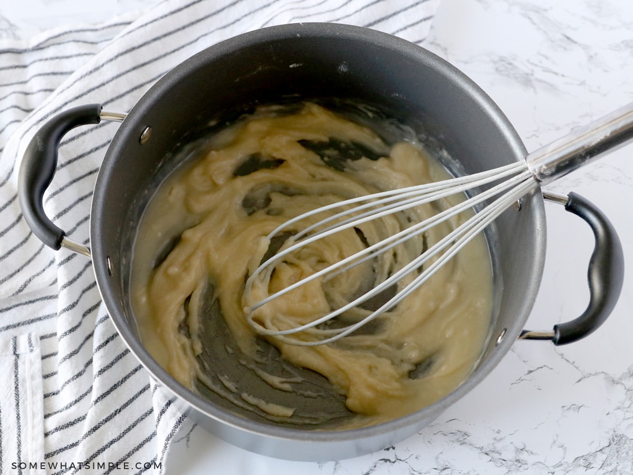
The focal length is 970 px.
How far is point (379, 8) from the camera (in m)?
0.64
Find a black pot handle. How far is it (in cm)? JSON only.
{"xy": [596, 273], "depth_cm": 49.6}
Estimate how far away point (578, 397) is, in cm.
57.4
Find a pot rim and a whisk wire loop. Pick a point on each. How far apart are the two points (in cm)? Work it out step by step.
Pot rim: at (203, 402), depth ≈ 47.1 cm
Whisk wire loop: at (416, 263), depth ≈ 53.2 cm
Difference across the image ≈ 12.8 cm
Depth difference = 53.2 - 47.1 = 6.1 cm
Distance = √(difference across the image² + depth difference²) = √(12.8² + 6.1²) = 14.2 cm
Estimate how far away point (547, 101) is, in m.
0.65
